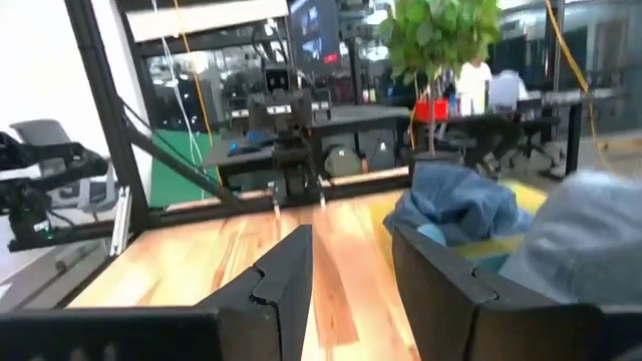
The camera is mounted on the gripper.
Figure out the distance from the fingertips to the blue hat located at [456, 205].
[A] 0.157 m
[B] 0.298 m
B
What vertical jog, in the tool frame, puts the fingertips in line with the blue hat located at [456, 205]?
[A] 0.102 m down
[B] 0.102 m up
A
